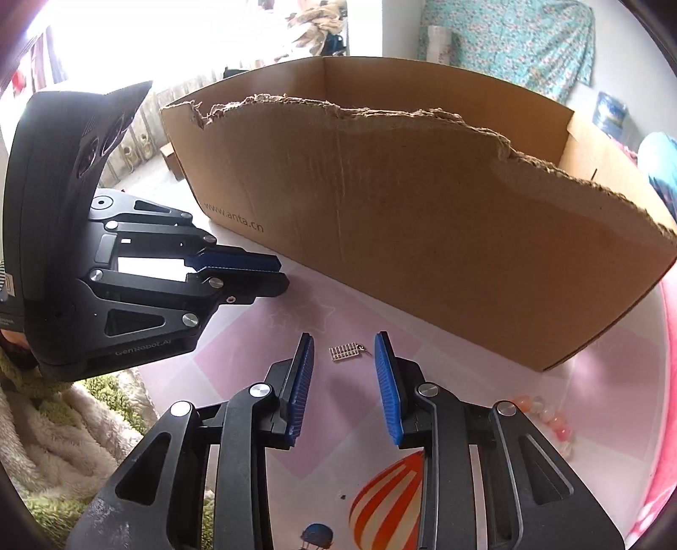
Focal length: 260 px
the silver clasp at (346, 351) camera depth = 4 inches
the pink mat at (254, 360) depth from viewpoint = 5 inches
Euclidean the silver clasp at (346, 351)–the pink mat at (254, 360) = 2 inches
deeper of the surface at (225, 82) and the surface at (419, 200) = The surface at (225, 82)
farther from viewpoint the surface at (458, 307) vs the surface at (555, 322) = The surface at (458, 307)
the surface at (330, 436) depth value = 4 inches
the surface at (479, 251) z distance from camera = 3 inches
